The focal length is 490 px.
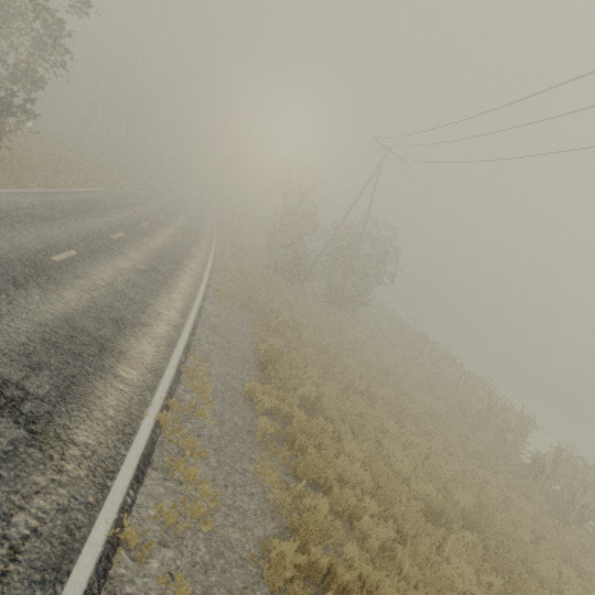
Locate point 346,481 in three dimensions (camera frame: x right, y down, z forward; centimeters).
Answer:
(98, 350, 991)

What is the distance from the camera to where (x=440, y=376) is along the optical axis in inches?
1038

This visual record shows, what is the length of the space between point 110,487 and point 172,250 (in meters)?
16.5

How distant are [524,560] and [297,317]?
42.9 feet

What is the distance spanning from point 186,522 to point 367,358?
17718mm

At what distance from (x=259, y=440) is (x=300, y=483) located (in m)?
1.16

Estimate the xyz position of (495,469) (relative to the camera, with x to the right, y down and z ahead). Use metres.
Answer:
(6.59, 5.57, 16.55)

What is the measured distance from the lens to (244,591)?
19.7 ft

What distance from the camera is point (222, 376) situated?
38.5 ft

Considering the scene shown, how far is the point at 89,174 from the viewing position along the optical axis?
1297 inches

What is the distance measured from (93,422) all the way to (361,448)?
617 centimetres

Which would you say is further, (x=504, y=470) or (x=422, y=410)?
(x=422, y=410)

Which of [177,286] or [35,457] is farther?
[177,286]

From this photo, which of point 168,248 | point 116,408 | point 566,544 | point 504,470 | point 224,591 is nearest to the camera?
point 224,591

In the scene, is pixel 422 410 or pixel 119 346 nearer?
pixel 119 346

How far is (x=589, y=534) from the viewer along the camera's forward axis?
14.4m

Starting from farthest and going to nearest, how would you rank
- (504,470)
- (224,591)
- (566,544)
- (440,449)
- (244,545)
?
1. (504,470)
2. (440,449)
3. (566,544)
4. (244,545)
5. (224,591)

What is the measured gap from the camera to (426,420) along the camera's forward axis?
673 inches

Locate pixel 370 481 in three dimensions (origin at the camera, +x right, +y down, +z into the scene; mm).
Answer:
(1534, 3699, 10450)

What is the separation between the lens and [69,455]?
621 centimetres

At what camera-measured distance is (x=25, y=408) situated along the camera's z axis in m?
6.52
